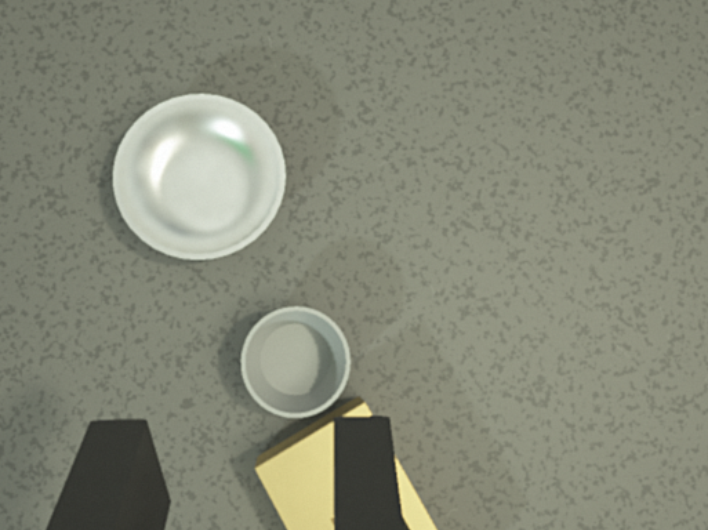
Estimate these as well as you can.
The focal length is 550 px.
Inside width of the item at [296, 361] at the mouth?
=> Approx. 52 millimetres
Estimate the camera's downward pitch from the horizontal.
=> Approx. 81 deg
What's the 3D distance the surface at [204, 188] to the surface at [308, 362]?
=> Approx. 114 millimetres
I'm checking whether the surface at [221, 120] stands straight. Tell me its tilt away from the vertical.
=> Approx. 41 deg
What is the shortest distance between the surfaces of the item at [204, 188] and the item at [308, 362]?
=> Approx. 37 millimetres
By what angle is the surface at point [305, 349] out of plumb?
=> Approx. 90 deg
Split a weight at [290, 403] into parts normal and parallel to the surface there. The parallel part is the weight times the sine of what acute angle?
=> Approx. 74 deg
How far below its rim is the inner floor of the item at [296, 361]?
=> Approx. 23 millimetres
